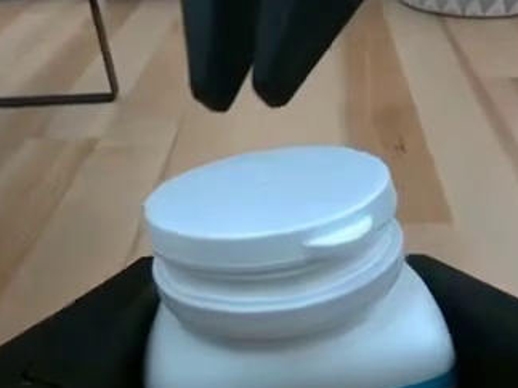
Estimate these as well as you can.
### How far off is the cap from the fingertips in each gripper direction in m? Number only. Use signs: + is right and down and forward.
[-0.005, -0.027, -0.026]

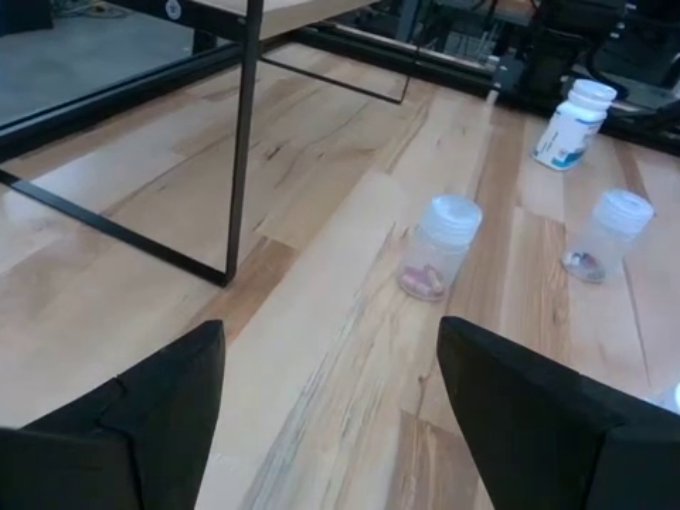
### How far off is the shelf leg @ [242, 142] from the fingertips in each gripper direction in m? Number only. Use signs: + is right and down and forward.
[-0.033, -0.033, 0.133]

